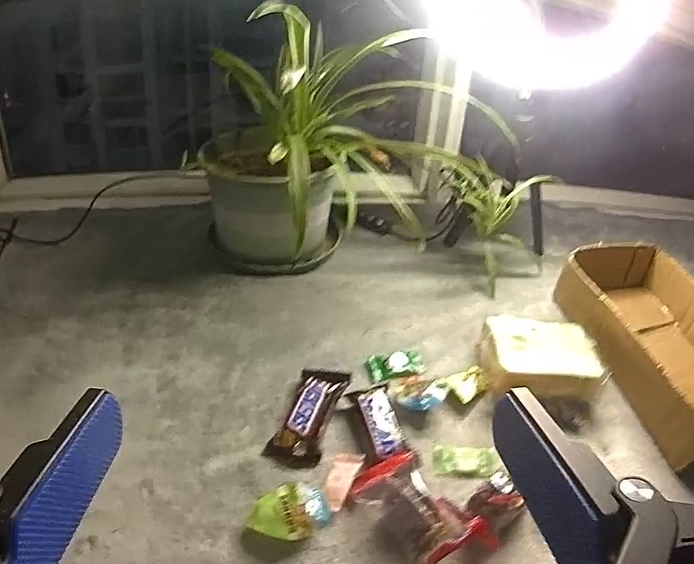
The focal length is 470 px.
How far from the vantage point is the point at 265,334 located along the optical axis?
41.9 centimetres

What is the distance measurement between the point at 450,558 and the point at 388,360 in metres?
0.18

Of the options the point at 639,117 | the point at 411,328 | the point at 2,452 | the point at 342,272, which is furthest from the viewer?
the point at 639,117

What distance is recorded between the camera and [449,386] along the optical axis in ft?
1.22

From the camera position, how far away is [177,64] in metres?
0.53

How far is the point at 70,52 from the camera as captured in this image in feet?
1.63

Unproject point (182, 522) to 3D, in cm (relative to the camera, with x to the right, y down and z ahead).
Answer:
(-10.5, 16.1, 26.6)

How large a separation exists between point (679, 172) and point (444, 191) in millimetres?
522

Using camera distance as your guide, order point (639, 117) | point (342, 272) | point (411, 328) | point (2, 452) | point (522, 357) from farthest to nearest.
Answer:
point (639, 117) → point (342, 272) → point (411, 328) → point (522, 357) → point (2, 452)

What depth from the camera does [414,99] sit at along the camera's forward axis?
0.59 meters

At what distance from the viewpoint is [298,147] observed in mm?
382

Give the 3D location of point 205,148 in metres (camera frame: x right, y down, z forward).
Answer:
(-0.151, -0.143, 0.470)

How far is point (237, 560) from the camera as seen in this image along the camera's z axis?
25.1cm

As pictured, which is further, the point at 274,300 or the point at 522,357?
the point at 274,300

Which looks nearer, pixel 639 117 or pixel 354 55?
pixel 354 55

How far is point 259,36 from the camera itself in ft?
1.72

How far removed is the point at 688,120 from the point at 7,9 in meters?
1.13

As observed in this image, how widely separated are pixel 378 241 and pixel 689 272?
49.1 cm

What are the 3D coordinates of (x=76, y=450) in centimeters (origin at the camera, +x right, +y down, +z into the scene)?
(-5.6, 3.6, 8.2)

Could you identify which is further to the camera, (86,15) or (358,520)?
(86,15)

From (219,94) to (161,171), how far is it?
0.466 feet

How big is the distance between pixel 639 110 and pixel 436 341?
57.4 centimetres

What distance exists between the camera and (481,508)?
0.895 feet
